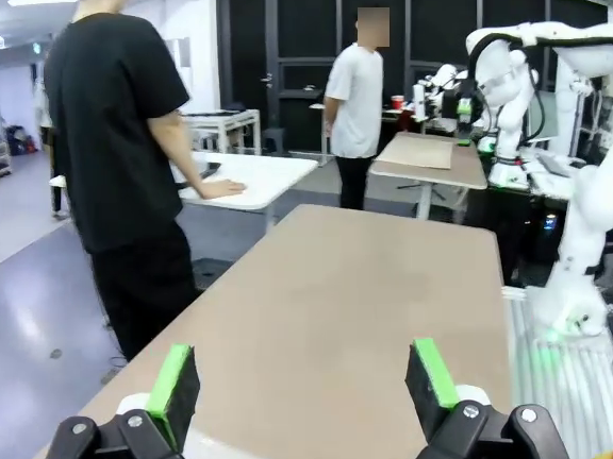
Find the distance between the spot at column 390, row 102 and the camera. Report lengths in millimetres.
4176 mm

How far does the camera sit from the spot at column 354, row 100 in millimetres?
2203 mm

Figure out the depth difference between the spot at column 542, row 274 and the closer spot at column 131, row 415
Report lengths in millimetres.
2368 mm

The spot at column 427, row 252 — depth in millimetres?
906 mm

Where along the depth axis is the spot at column 553, row 295, counting from the camera in millimetres?
802 mm

The spot at column 550, row 294 — depth in millimetres?
812 mm

How far off is the spot at column 553, row 295 from the spot at column 354, row 100 in millimetres?
1712 mm

